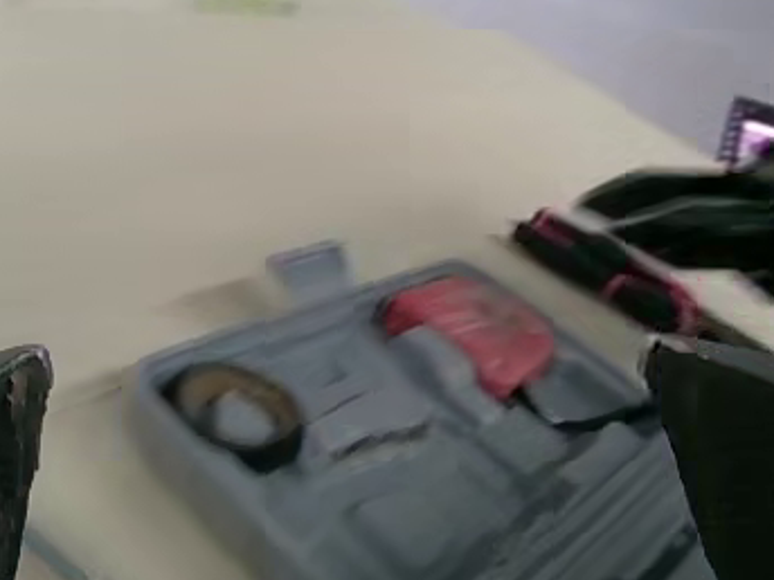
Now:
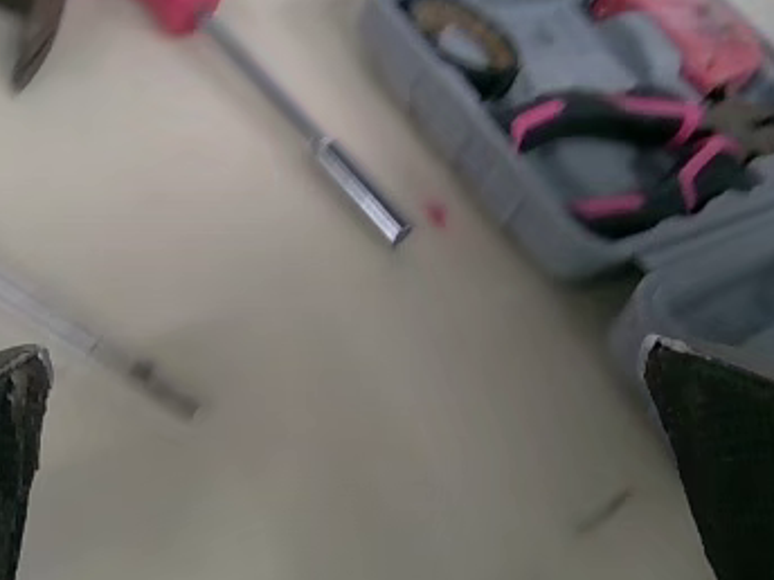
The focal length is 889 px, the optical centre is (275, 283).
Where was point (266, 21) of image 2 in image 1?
hidden
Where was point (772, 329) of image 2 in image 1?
out of view
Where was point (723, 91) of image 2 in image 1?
[522, 389]
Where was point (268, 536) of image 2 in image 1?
out of view
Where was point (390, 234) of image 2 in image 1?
out of view
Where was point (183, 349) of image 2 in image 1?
out of view
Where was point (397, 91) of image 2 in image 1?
[176, 487]
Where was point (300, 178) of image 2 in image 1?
out of view
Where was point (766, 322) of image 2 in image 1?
out of view
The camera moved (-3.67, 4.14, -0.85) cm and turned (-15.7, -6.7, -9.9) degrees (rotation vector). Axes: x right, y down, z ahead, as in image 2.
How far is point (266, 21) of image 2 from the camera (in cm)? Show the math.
Same point in image 1: hidden, so can't triangulate
Depth ≈ 25.3 cm
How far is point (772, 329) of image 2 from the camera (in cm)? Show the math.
Same point in image 1: out of view, so can't triangulate
Depth ≈ 25.1 cm
